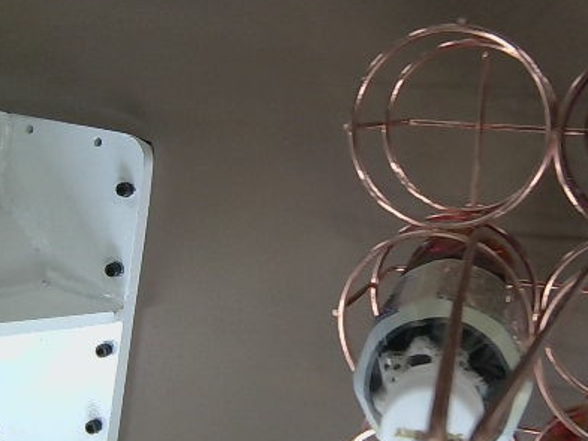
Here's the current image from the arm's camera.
The z-distance from the camera to the point at (x=537, y=393) is 0.44 m.
Weighing the point at (x=367, y=96) against the point at (x=78, y=121) for camera distance, the nearer is the point at (x=367, y=96).
The depth of the point at (x=347, y=45) is 0.47 m.
The camera sees the point at (x=368, y=103) at a depth of 0.47 m.
From the lens, the point at (x=232, y=117) is about 0.50 m away.
The z-distance from the camera to the point at (x=421, y=57) is 0.45 m.
The estimated distance from the point at (x=367, y=96) to the point at (x=232, y=117) is 0.10 m.
